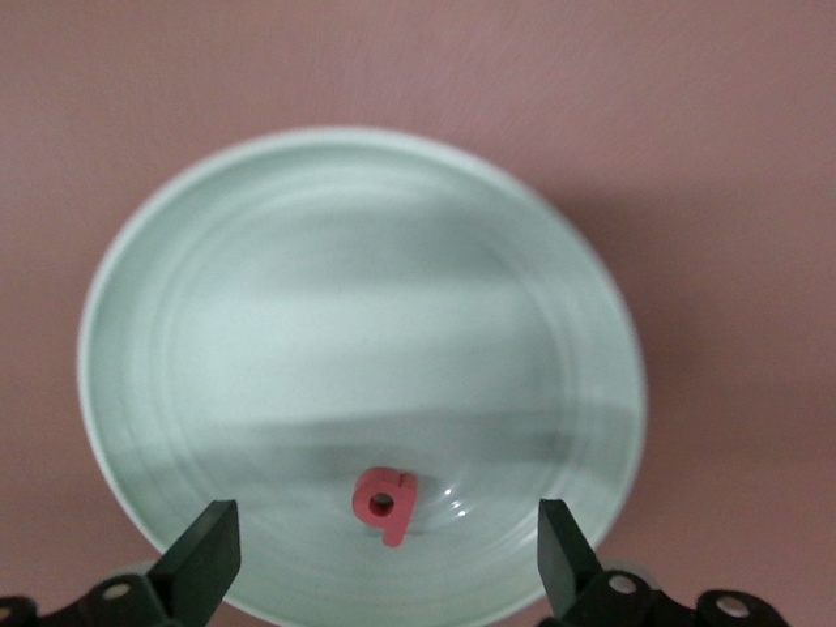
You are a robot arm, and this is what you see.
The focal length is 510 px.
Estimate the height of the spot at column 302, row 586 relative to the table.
Approx. 0.017 m.
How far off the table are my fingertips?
Approx. 0.045 m.
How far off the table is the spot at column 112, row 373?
Approx. 0.021 m.
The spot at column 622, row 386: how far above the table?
Approx. 0.025 m.
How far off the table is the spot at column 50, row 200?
Approx. 0.000 m.
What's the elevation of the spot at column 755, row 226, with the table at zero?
Approx. 0.000 m.
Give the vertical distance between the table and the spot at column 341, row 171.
Approx. 0.015 m.
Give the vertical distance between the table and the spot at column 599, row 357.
Approx. 0.020 m.
